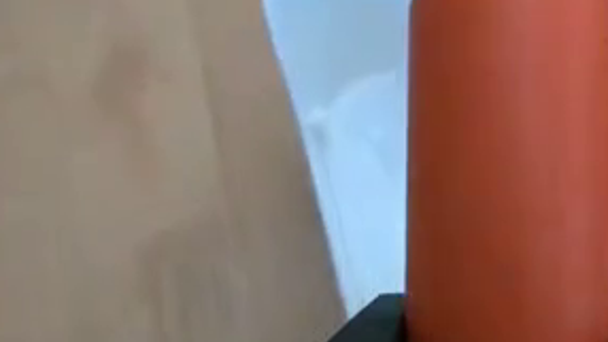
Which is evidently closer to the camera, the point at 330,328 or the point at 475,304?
the point at 475,304

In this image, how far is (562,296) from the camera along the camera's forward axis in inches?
3.21

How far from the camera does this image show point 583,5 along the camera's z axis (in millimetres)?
88

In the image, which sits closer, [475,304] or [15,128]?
[475,304]

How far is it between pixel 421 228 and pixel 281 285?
0.438ft

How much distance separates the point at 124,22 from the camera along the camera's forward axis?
0.822ft

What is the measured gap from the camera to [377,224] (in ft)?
0.719

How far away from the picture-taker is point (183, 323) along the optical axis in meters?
0.218

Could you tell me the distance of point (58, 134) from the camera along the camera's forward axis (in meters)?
0.240

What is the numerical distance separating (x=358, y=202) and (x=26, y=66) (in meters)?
0.119

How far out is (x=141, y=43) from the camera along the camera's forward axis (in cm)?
24.8

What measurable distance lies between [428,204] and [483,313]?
1.6 centimetres

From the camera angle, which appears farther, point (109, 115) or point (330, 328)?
point (109, 115)

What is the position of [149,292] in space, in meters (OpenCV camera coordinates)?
(-0.046, 0.038, 0.222)

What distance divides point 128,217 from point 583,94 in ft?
0.563

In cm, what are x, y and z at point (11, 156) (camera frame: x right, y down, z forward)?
(-9.1, -0.4, 23.9)

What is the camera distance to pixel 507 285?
3.24 inches
